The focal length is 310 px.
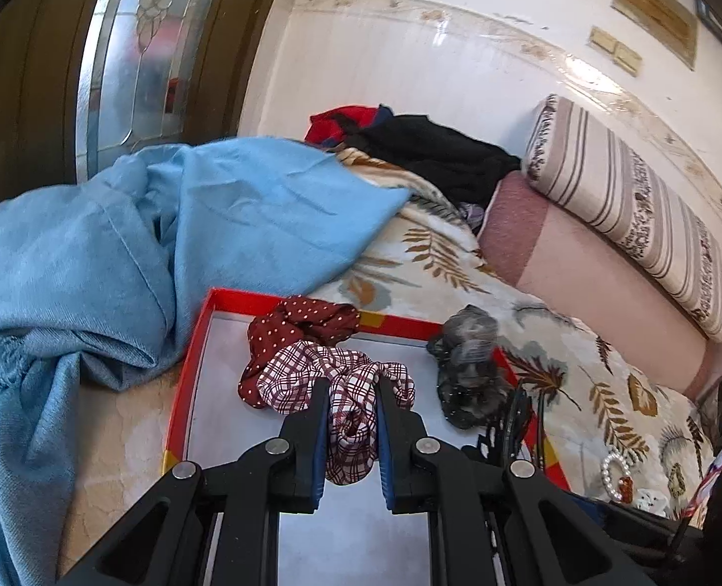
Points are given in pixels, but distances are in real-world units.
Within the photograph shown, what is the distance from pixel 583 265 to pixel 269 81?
1089 millimetres

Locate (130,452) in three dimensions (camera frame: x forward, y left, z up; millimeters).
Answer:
(119, 130, -88)

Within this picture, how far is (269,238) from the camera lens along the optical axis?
0.314m

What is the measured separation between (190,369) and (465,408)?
190mm

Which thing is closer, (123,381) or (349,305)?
(123,381)

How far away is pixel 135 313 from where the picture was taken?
0.145 meters

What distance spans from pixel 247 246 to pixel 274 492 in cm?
25.5

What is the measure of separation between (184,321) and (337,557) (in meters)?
0.173

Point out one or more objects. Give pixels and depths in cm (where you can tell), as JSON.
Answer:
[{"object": "polka-dot scrunchie", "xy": [303, 322], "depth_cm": 19.7}, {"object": "red-rimmed tray", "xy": [193, 352], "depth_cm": 16.2}, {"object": "bed", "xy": [583, 372], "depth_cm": 35.5}, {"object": "grey scrunchie", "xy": [468, 362], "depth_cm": 19.9}, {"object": "plaid scrunchie", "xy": [343, 372]}]

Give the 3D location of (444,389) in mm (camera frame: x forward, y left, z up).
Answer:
(223, -65, -74)

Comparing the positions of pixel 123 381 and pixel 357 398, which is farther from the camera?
pixel 123 381

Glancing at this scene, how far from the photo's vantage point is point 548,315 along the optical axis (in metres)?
0.457

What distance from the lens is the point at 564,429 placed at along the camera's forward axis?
9.82 inches

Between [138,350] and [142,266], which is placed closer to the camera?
[138,350]

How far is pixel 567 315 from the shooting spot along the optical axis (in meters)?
0.522

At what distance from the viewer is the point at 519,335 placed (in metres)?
0.369

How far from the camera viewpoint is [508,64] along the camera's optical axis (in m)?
0.582

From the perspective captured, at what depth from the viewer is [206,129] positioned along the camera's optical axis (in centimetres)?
80.2
